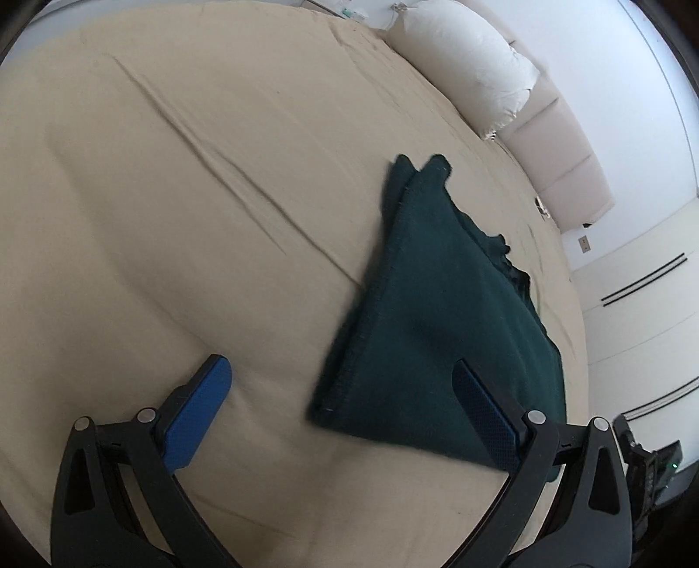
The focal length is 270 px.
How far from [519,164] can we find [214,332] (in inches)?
74.80

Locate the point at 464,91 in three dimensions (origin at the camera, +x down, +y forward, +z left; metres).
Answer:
(-0.709, 0.742, -0.450)

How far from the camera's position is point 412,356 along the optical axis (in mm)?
166

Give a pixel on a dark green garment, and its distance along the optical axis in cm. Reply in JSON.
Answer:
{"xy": [441, 315], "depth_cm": 19.2}

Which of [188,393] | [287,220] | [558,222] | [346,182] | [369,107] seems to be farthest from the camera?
[558,222]

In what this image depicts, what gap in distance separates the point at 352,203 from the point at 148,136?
0.503 ft

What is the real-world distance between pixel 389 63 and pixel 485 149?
46.8cm

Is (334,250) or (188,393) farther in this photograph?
(334,250)

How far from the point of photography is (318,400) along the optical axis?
0.419 ft

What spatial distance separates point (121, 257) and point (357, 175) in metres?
0.19

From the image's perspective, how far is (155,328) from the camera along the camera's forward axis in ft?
0.31

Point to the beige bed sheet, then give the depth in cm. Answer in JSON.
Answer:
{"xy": [184, 210], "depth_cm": 11.9}

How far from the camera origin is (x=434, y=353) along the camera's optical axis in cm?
17.7

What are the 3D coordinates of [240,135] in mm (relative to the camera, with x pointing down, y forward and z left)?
(-101, 156, 70)

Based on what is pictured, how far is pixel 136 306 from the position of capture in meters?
0.09

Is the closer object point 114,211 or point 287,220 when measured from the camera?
point 114,211

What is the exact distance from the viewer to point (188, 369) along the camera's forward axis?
0.10 metres

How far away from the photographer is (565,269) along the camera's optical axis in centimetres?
108.1

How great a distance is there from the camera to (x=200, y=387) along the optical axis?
81 millimetres
